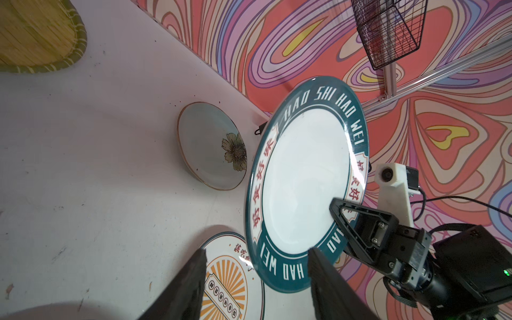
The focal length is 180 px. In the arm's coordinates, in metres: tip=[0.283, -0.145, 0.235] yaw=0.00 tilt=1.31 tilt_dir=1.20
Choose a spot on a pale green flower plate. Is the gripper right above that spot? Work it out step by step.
Pale green flower plate: pixel (210, 144)
Going straight down, the gripper lands at: (98, 281)
Offset right in the picture ≈ 0.103 m
Offset up in the picture ≈ 0.256 m
Picture right, in the arm's axes = (cos(yaw), sin(yaw)) = (cos(0.00), sin(0.00)) = (1.000, 0.000)
Picture up, in the arm's axes = (-sin(yaw), cos(yaw)) = (0.000, 1.000)
Move = offset right × picture right + offset up × picture up = 0.103 × (1.000, 0.000) + 0.256 × (0.000, 1.000) = (0.103, 0.256) m
Goal = tip + move = (0.283, -0.145) + (0.103, 0.256) = (0.386, 0.111) m
Length of the move = √(0.103² + 0.256²) = 0.276 m
Lined up (within 0.02 m)? 0.276 ≥ 0.02, so no
